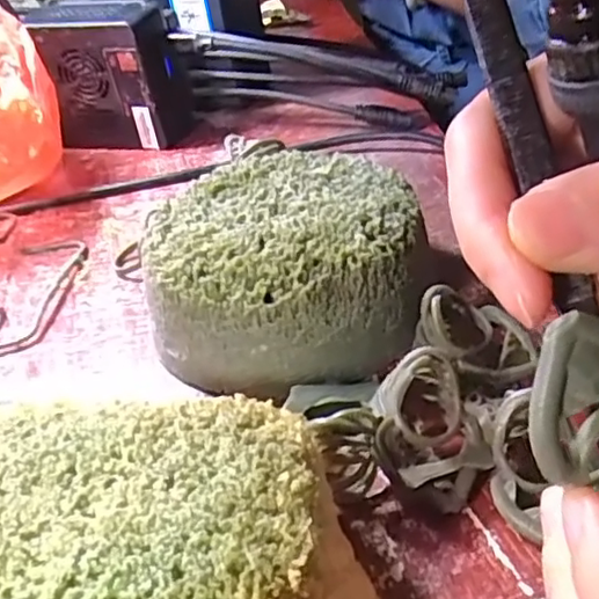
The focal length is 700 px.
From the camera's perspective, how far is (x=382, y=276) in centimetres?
23.4

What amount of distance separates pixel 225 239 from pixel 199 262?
1.4 cm

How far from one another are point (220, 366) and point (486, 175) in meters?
0.132

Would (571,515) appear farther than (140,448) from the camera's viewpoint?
No

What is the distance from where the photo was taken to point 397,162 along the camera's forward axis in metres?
0.377

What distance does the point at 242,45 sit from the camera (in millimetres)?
407

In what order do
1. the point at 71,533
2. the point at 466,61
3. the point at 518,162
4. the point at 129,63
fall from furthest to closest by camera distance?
the point at 466,61 > the point at 129,63 > the point at 71,533 > the point at 518,162

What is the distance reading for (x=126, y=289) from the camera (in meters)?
0.313

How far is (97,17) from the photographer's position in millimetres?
397

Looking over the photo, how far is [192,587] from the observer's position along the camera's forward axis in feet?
0.466

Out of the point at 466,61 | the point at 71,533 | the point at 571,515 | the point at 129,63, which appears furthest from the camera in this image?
the point at 466,61

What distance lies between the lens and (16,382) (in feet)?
0.914

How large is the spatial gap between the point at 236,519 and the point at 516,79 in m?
0.111

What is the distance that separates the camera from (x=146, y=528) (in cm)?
15.6

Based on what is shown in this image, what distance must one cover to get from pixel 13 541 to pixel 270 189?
15.3cm

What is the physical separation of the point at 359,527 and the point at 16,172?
24.8 centimetres

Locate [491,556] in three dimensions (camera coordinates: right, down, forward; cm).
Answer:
(5.2, 6.9, 18.2)

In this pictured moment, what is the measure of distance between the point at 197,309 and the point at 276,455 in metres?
0.080

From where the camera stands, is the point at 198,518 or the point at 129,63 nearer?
the point at 198,518

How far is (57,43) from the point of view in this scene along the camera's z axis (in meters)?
0.401

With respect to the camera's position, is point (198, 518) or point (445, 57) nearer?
point (198, 518)

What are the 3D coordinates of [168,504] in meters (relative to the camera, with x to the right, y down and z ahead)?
(-0.029, 0.046, 0.160)

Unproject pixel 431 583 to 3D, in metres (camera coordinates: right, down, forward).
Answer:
(0.035, 0.074, 0.178)
